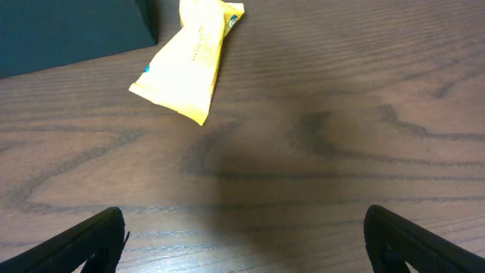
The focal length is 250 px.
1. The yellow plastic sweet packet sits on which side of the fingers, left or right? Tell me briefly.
The yellow plastic sweet packet? left.
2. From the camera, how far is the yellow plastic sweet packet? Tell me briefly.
It's 0.204 meters away.
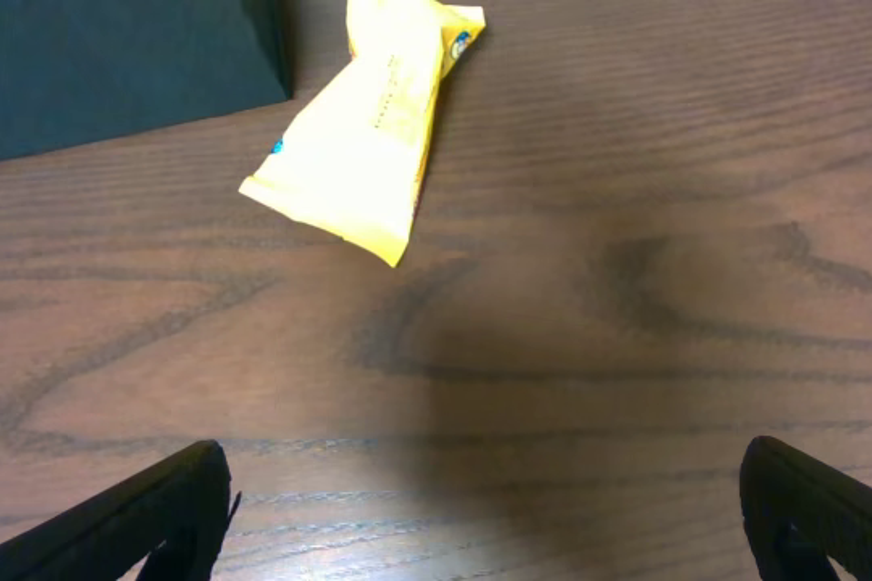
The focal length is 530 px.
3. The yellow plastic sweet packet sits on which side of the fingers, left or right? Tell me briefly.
The yellow plastic sweet packet? left.
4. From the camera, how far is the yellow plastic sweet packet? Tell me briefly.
It's 0.204 meters away.
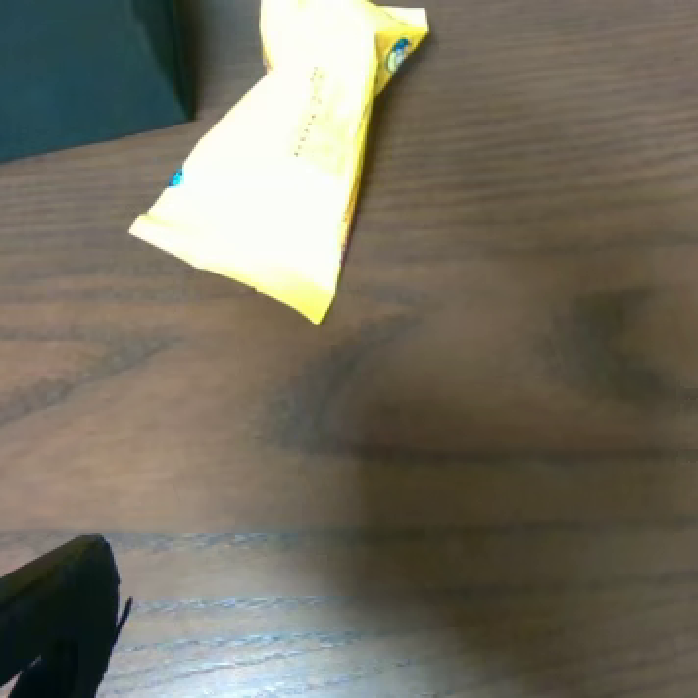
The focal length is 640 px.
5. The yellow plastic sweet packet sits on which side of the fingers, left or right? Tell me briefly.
The yellow plastic sweet packet? left.
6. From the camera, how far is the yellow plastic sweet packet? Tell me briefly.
It's 0.204 meters away.
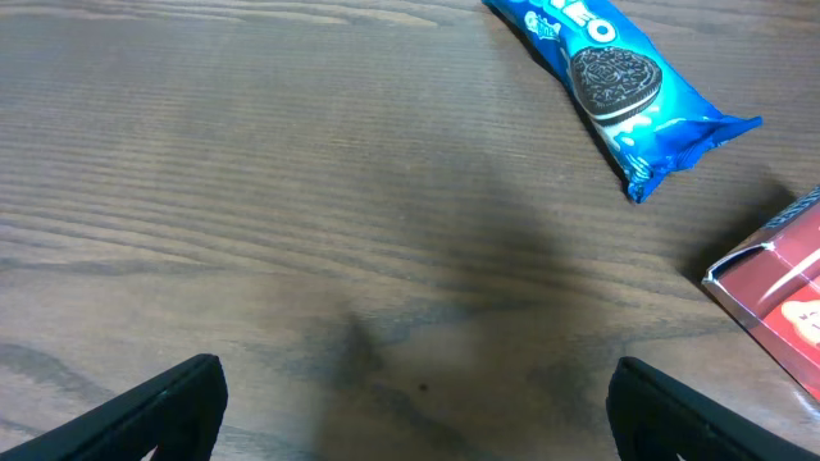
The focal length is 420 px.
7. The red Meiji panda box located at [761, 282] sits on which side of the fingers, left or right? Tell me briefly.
The red Meiji panda box? right.
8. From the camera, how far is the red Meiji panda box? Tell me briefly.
It's 0.146 meters away.
